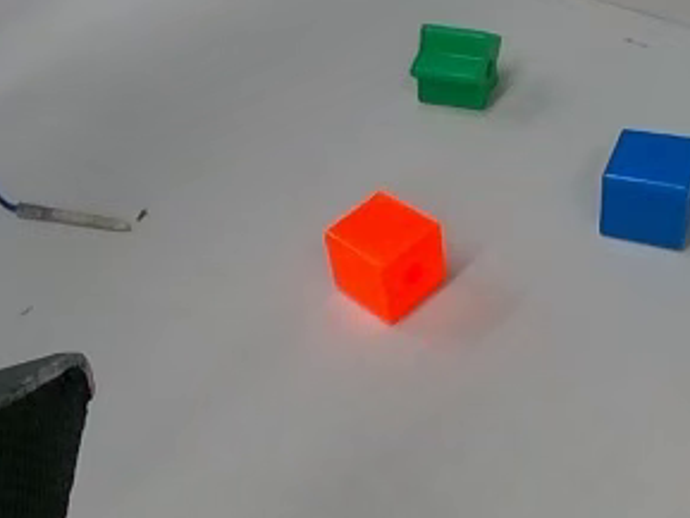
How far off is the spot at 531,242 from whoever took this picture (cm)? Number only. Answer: 34.4
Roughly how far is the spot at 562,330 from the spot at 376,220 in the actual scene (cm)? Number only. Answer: 7.2
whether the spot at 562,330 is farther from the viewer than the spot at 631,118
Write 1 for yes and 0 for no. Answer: 0
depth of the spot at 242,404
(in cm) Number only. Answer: 30.5
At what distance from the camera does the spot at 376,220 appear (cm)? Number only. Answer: 32.1
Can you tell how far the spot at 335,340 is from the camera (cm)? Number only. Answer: 32.1
